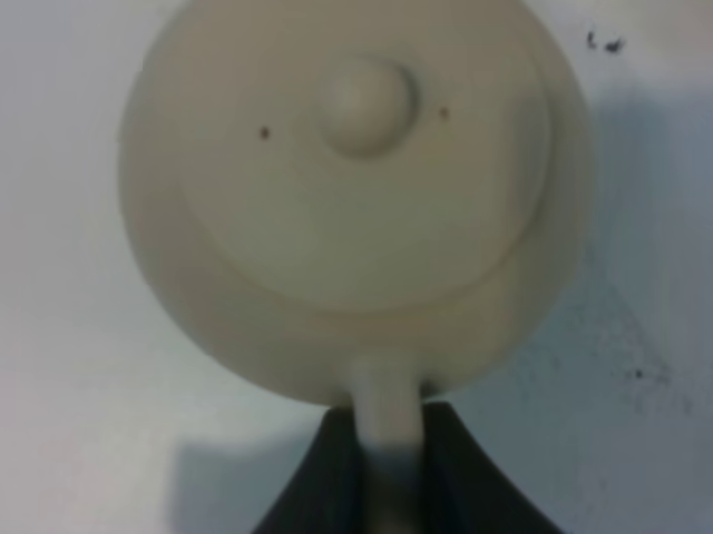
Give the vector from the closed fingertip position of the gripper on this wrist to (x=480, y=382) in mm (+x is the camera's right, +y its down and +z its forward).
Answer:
(27, -2, 47)

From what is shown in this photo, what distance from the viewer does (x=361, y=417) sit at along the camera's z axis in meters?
0.11

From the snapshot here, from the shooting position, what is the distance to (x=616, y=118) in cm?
17.0

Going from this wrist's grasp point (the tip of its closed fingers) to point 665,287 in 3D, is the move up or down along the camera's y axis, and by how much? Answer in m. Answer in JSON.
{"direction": "up", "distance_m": 0.025}

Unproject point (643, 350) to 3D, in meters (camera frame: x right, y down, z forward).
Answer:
(0.069, 0.020, 0.167)

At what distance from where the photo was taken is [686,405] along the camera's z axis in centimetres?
16.6

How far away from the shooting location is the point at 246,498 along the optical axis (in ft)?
0.54

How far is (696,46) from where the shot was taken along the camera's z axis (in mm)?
171

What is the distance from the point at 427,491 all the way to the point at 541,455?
7.3 cm

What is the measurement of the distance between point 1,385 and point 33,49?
0.08 metres

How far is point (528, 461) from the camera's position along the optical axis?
16.6 centimetres

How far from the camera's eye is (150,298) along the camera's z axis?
0.545 ft

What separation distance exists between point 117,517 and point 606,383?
4.81 inches

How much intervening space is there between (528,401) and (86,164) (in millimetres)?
123

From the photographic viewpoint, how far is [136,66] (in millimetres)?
168

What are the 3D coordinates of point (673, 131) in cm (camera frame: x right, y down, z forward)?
(7.8, -3.4, 17.0)

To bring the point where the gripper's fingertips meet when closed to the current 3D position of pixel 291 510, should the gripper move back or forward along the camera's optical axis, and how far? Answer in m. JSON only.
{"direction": "back", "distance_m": 0.035}

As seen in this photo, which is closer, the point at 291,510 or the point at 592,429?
the point at 291,510

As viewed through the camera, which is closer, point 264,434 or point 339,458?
point 339,458

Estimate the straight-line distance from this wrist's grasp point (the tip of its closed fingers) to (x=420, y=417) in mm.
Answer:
16

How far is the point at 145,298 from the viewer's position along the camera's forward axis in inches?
6.54

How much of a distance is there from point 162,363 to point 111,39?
0.266 feet

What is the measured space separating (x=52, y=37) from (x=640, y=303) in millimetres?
160

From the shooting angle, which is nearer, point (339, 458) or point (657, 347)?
point (339, 458)

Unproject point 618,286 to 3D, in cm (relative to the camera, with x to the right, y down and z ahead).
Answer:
(6.4, 0.4, 16.8)
